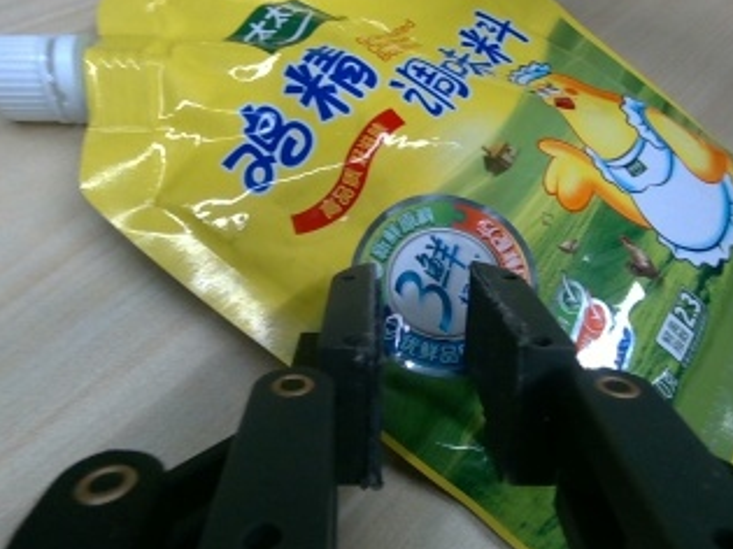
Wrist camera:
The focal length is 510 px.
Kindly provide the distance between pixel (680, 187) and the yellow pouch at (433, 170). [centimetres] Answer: Looks like 7.9cm.
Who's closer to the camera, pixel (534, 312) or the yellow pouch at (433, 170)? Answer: Pixel (534, 312) is closer.
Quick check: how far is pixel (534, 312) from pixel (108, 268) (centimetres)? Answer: Close to 9.8cm.
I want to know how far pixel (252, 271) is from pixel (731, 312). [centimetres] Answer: Approximately 11.8cm.
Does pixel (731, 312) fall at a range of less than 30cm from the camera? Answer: yes
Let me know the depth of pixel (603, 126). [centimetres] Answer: 14.1cm.
